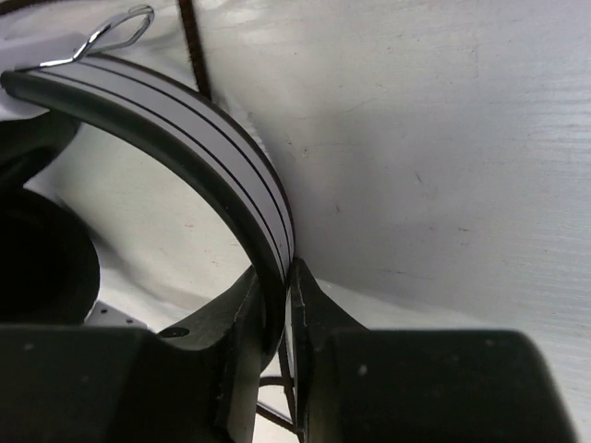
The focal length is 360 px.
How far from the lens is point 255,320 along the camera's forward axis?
106mm

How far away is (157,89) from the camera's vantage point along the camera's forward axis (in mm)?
101

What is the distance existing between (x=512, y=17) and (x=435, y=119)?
0.027 m

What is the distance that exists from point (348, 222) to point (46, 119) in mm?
124

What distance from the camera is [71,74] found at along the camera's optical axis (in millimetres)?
95

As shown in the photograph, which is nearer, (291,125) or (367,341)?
(367,341)

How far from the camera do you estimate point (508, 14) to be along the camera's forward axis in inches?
3.09

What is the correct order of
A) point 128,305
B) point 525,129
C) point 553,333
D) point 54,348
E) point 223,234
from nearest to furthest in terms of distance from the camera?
point 54,348 < point 525,129 < point 553,333 < point 223,234 < point 128,305

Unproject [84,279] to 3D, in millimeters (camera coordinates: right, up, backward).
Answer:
(-122, -30, -208)

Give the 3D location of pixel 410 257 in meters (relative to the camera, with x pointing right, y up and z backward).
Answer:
(0.039, -0.010, -0.124)

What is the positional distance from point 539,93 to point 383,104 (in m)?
0.037

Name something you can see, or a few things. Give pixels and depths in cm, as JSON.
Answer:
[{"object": "black-and-grey headband", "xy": [195, 129], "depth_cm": 9.9}]

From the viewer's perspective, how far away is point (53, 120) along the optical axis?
14.4 cm

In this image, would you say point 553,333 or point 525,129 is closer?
point 525,129

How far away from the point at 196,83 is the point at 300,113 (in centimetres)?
4.0

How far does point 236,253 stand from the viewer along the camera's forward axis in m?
0.165

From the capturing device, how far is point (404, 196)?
113 millimetres

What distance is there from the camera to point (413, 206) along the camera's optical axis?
113mm
